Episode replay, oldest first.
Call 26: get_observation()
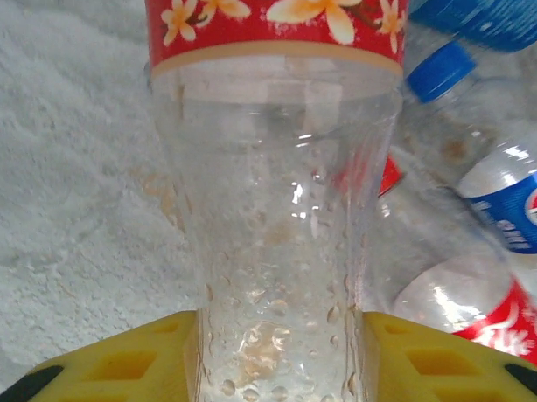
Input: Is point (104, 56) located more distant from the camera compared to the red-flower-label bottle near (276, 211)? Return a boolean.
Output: True
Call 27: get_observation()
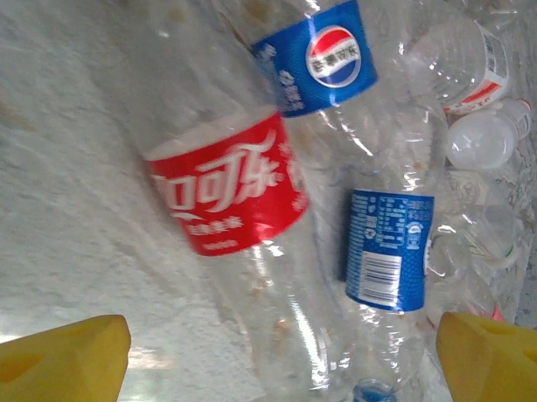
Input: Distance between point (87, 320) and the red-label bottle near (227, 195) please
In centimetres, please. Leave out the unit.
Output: 6.3
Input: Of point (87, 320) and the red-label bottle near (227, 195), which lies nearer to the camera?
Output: point (87, 320)
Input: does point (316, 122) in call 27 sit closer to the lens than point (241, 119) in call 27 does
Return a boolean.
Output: False
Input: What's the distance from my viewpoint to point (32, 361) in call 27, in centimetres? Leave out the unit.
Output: 7.0
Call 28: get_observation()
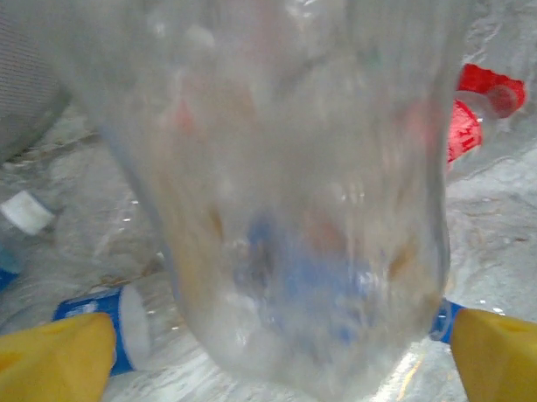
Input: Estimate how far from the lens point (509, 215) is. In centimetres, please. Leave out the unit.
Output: 31.6
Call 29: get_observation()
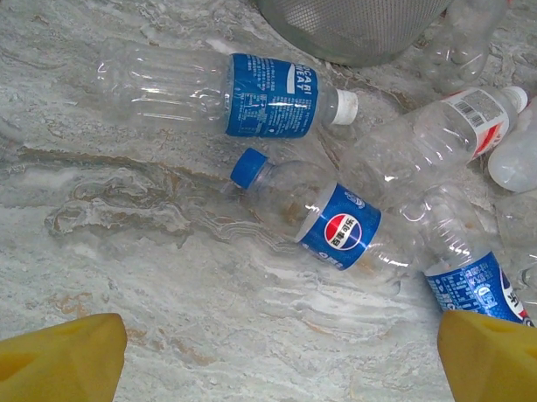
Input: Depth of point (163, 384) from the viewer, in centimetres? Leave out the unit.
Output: 24.2
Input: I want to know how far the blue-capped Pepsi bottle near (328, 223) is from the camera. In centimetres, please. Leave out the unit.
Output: 24.4
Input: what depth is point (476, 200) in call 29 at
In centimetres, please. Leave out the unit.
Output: 35.0
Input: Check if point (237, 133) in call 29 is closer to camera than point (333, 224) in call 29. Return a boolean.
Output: False
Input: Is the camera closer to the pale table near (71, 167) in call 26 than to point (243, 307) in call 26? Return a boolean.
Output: False
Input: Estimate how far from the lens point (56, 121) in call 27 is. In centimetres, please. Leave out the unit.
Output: 14.3
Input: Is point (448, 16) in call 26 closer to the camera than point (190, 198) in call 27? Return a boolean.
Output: False
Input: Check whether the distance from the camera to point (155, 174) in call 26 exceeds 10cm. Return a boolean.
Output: True
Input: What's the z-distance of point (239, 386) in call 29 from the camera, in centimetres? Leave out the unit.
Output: 25.2
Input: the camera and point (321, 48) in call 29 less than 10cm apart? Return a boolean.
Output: False
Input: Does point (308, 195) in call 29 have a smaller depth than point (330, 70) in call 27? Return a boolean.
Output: False
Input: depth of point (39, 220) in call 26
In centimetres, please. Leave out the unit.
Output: 17.3
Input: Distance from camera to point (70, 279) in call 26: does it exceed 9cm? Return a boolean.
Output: True
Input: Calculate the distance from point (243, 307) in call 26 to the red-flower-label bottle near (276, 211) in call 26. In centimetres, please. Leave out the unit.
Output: 1.9
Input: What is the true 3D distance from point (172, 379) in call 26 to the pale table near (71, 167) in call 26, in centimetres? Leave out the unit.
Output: 14.6
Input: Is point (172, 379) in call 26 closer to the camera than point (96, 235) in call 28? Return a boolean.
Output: True
